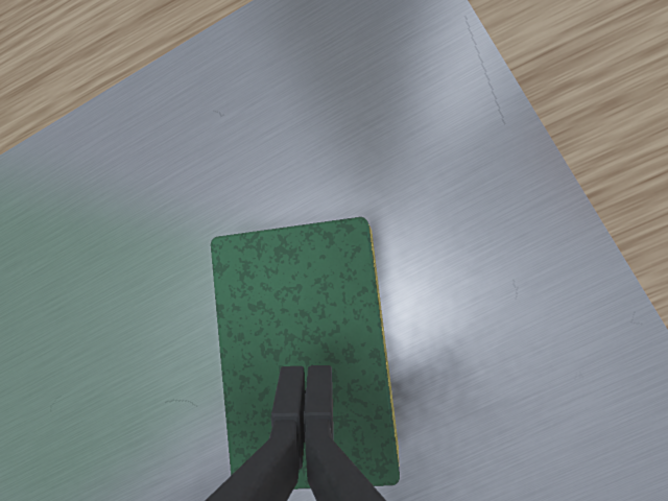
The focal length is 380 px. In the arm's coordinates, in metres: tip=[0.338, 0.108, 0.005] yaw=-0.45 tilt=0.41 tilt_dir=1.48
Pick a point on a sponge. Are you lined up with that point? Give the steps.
Sponge: pixel (306, 323)
Spot straight below the gripper: (323, 368)
Gap right in the image ≈ -0.007 m
Gap up in the image ≈ 0.017 m
Image right, in the arm's axes = (cos(yaw), sin(yaw)) = (cos(-0.45), sin(-0.45)) = (0.900, -0.435)
Image up, in the arm's axes = (-sin(yaw), cos(yaw)) = (0.435, 0.900)
Move = gap right * image right + gap up * image up = -0.007 * (0.900, -0.435) + 0.017 * (0.435, 0.900) = (0.001, 0.018) m
Goal = tip + move = (0.338, 0.108) + (0.001, 0.018) = (0.339, 0.126) m
Distance to move = sqrt(0.001^2 + 0.018^2) = 0.018 m
Lined up (within 0.02 m)? 0.018 < 0.02, so yes
